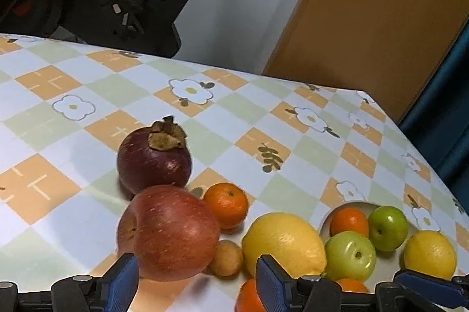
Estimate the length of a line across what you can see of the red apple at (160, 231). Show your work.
Physical size ≈ 5.9 cm
Edge pixels: (126, 210), (209, 262)
Size in pixels = √((209 − 126)² + (262 − 210)²) = 98 px
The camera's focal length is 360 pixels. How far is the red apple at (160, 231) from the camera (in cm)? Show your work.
Depth = focal length × physical size ÷ size in pixels = 360 × 5.9 ÷ 98 = 21.7 cm
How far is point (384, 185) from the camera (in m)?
0.43
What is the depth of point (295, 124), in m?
0.46
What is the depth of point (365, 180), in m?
0.42
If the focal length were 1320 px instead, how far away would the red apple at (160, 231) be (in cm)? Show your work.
Depth = focal length × physical size ÷ size in pixels = 1320 × 5.9 ÷ 98 = 79.5 cm
